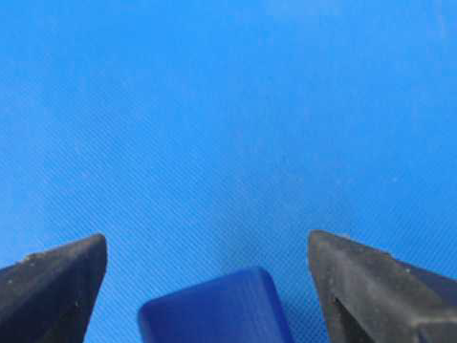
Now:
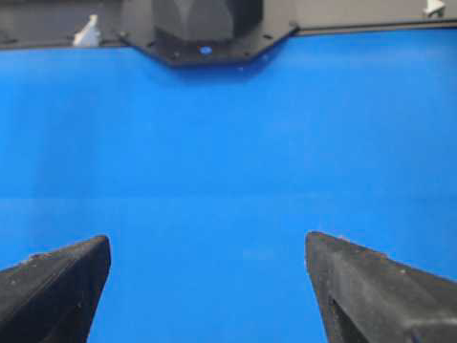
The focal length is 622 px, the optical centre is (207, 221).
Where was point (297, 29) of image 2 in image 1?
out of view
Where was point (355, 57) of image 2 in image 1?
out of view
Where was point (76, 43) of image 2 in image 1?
out of view
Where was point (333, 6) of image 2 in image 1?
out of view
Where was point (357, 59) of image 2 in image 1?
out of view
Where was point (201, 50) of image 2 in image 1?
out of view
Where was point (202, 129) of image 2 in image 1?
out of view
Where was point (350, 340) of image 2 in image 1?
on the gripper
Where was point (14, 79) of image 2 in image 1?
out of view
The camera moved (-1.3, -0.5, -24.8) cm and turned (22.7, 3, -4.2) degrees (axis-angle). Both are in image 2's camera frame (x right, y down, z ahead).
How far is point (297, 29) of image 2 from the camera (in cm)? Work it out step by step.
In image 1: out of view, so can't triangulate
Estimated depth ≈ 68.3 cm
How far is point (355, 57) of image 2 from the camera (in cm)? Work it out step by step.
In image 1: out of view, so can't triangulate
Estimated depth ≈ 66.2 cm
